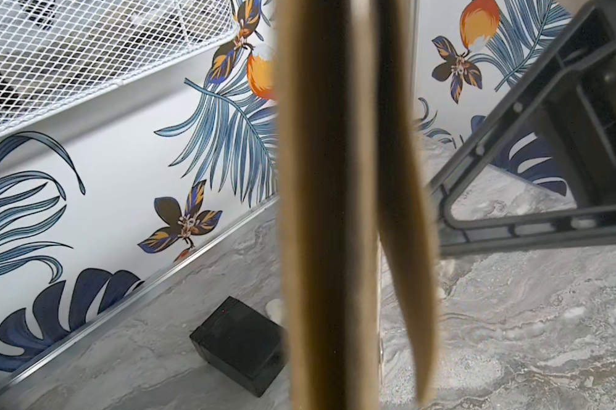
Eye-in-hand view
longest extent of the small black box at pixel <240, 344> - 11.0 centimetres
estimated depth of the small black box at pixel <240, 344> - 48.7 centimetres
